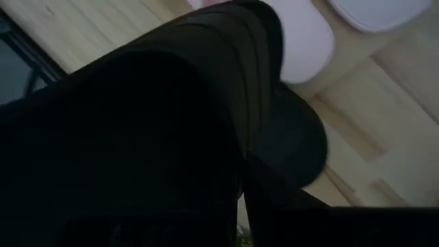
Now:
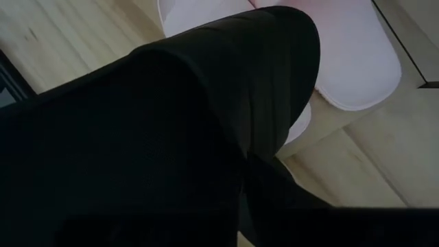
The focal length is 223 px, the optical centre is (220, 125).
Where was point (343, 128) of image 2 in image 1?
[371, 57]
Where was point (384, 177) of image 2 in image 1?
[422, 106]
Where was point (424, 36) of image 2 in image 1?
out of view
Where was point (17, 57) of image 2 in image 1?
[41, 37]
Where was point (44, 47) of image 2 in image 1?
[61, 22]
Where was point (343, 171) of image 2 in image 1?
[374, 106]
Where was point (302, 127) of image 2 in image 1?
[324, 59]
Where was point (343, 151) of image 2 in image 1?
[374, 83]
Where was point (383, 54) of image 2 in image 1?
out of view
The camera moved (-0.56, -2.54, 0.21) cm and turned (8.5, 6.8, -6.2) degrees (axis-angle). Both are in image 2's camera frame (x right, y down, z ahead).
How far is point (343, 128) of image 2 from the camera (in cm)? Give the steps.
Match in image 1: (371, 57)
Lens distortion: small
Without the rotation = (371, 57) rotated by (-8.5, -6.8, 6.2) degrees = (336, 109)
Disparity in y = 109 − 128 = -19 px
Pixels from centre = 109 − 125 = -16 px
Depth = (focal length × move down − pixels from centre × move ahead) / disparity = (223 × (-2.54) − (-16) × 0.21) / (-19) = (-566.42 − (-3.36)) / (-19) = -563.06 / (-19) = 29.6 cm
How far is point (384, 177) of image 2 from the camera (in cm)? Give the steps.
Match in image 1: (422, 106)
Lens distortion: small
Without the rotation = (422, 106) rotated by (-8.5, -6.8, 6.2) degrees = (378, 158)
Disparity in y = 158 − 177 = -19 px
Pixels from centre = 158 − 125 = 33 px
Depth = (focal length × move down − pixels from centre × move ahead) / disparity = (223 × (-2.54) − 33 × 0.21) / (-19) = (-566.42 − 6.93) / (-19) = -573.35 / (-19) = 30.2 cm
